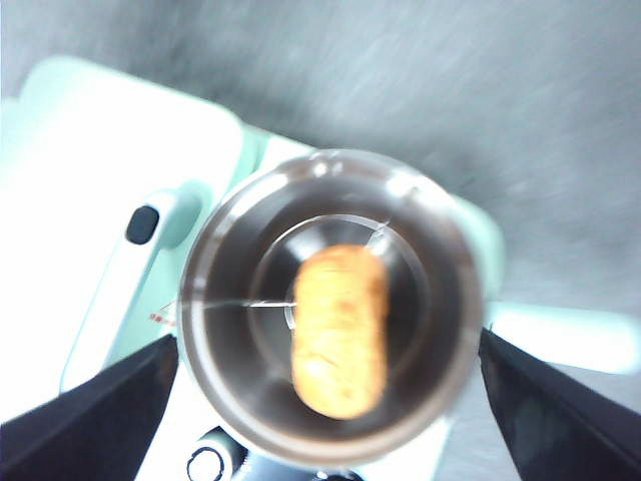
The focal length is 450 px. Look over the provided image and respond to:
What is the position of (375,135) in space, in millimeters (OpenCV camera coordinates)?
(38, -85, 370)

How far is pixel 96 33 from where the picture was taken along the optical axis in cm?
39.8

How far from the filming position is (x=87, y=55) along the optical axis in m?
0.396

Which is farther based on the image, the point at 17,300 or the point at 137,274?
the point at 17,300

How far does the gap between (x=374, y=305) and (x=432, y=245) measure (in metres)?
0.042

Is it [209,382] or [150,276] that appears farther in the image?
[150,276]

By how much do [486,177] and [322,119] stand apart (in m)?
0.141

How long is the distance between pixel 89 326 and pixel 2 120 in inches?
6.44

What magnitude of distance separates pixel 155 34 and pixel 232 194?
25.8 cm

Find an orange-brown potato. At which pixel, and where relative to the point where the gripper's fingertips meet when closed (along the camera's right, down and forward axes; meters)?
(340, 329), offset (0.004, 0.013, 0.092)

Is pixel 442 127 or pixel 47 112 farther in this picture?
pixel 442 127

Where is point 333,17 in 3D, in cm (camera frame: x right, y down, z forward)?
(0.4, -18.7, 38.3)

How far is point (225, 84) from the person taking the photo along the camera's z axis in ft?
1.260

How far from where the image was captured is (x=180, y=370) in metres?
0.303

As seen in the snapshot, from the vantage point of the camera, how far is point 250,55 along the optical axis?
0.385 metres

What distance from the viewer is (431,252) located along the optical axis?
0.230 metres

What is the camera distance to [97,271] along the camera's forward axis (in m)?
0.277

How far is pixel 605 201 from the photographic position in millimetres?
351

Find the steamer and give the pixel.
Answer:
(331, 302)
